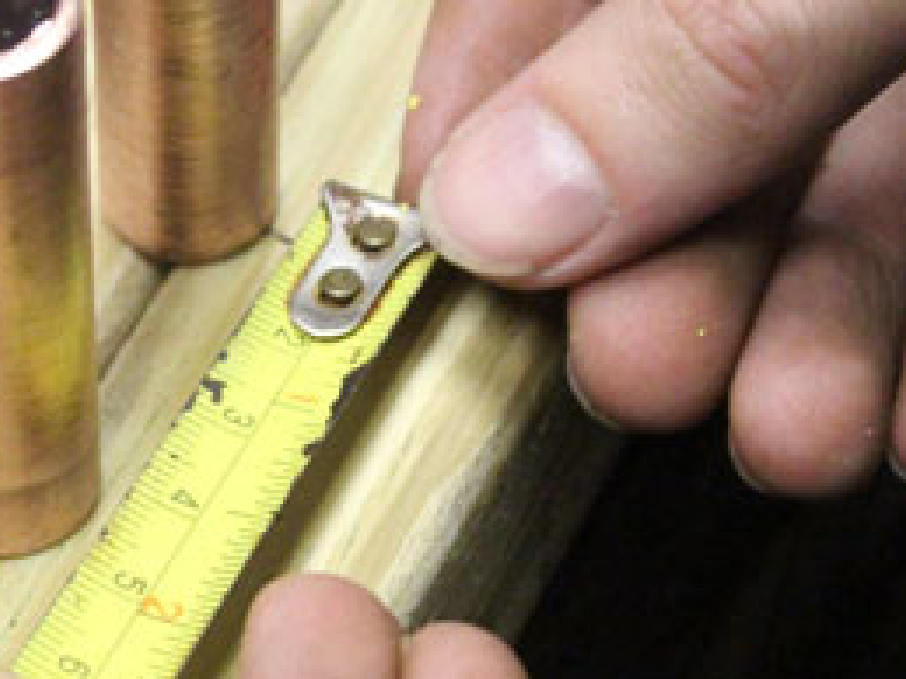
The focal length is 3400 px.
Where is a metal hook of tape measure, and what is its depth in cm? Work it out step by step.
Position in the image: (355, 260)
Opposite edges: (313, 337), (386, 197)
Size in the image = sqrt((386 - 313)^2 + (337 - 197)^2) = 158 px
True size: about 1.4 cm
Depth = focal length * true size / size in the image = 3400 * 1.4 / 158 = 30.1 cm
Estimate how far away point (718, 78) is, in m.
0.272
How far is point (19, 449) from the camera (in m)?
0.275
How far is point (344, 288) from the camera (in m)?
0.290
